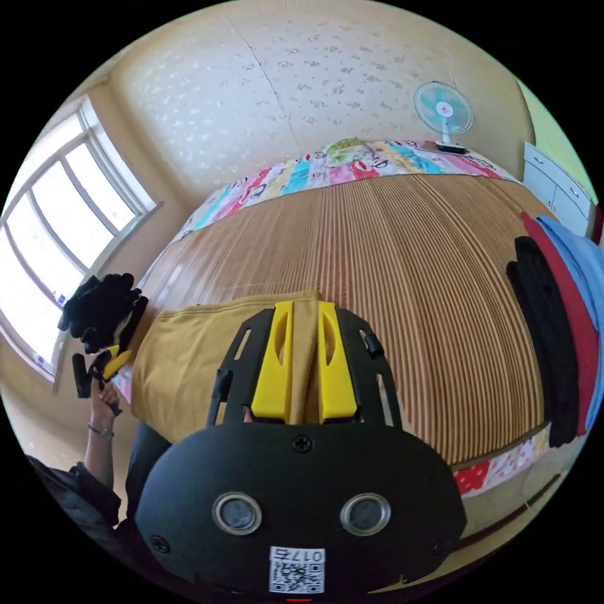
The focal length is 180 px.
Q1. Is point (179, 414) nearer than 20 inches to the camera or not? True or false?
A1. true

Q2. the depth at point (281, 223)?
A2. roughly 522 millimetres

